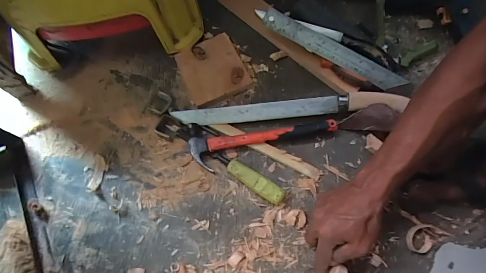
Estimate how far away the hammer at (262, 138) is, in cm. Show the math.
Opposite edges: (189, 147), (337, 128)
True size across the view ~ 27.0 cm
Apparent size = sqrt((337 - 189)**2 + (147 - 128)**2) = 149 px
Focal length ~ 290 px
Depth = focal length * true size / apparent size = 290 * 27.0 / 149 = 52.6 cm
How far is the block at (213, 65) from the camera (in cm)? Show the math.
Opposite edges: (184, 84), (241, 60)
True size across the view ~ 12.4 cm
Apparent size = sqrt((241 - 184)**2 + (84 - 60)**2) = 62 px
Depth = focal length * true size / apparent size = 290 * 12.4 / 62 = 58.0 cm
